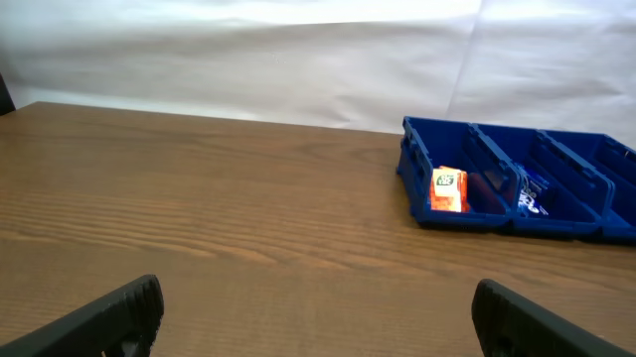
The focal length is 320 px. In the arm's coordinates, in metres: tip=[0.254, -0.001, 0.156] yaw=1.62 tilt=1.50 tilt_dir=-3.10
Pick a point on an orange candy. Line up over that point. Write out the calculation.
Orange candy: at (449, 188)
Where the gripper would land: below the image
Gap right in the image ≈ 0.155 m
Gap up in the image ≈ 0.263 m
Image right, in the arm's axes = (cos(yaw), sin(yaw)) = (cos(1.62), sin(1.62)) = (-0.049, 0.999)
Image up, in the arm's axes = (-sin(yaw), cos(yaw)) = (-0.999, -0.049)
Move = gap right * image right + gap up * image up = 0.155 * (-0.049, 0.999) + 0.263 * (-0.999, -0.049) = (-0.270, 0.142) m
Target = tip + move = (0.254, -0.001) + (-0.270, 0.142) = (-0.016, 0.141) m
Length of the move = sqrt((-0.270)^2 + 0.142^2) = 0.305 m
Lined up before moving (within 0.02 m)? 0.305 >= 0.02, so no
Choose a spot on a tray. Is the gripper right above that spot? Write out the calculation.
Tray: at (467, 220)
Where the gripper would land: below the image
Gap right in the image ≈ 0.172 m
Gap up in the image ≈ 0.232 m
Image right, in the arm's axes = (cos(yaw), sin(yaw)) = (cos(1.62), sin(1.62)) = (-0.049, 0.999)
Image up, in the arm's axes = (-sin(yaw), cos(yaw)) = (-0.999, -0.049)
Move = gap right * image right + gap up * image up = 0.172 * (-0.049, 0.999) + 0.232 * (-0.999, -0.049) = (-0.240, 0.160) m
Target = tip + move = (0.254, -0.001) + (-0.240, 0.160) = (0.014, 0.159) m
Length of the move = sqrt((-0.240)^2 + 0.160^2) = 0.288 m
Lined up (within 0.02 m)? 0.288 >= 0.02, so no
